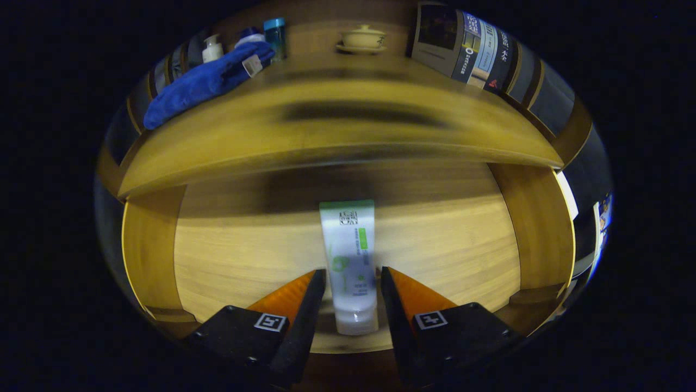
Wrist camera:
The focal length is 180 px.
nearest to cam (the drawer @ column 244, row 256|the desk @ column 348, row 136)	The desk.
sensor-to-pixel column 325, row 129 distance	7.9 centimeters.
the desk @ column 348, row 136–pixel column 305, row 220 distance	13.5 centimeters.
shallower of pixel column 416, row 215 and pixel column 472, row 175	Pixel column 416, row 215.
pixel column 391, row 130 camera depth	8.0 centimeters.
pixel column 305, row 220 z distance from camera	18.9 centimeters.
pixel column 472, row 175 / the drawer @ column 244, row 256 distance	33.8 centimeters.
